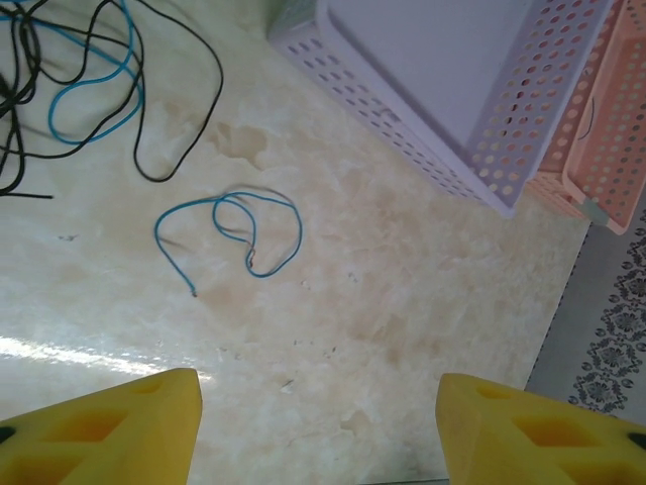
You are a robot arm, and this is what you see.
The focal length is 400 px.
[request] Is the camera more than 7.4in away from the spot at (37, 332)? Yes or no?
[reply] yes
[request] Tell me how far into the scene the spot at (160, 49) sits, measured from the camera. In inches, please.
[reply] 9.6in
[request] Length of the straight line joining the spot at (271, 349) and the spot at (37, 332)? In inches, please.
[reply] 6.6in
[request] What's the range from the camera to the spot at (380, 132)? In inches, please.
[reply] 13.1in
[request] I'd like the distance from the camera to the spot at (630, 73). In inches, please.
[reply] 21.3in
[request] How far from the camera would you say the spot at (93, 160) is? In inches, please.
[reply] 9.3in
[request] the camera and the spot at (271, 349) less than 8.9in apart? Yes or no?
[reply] no
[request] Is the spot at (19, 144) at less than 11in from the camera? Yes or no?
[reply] yes
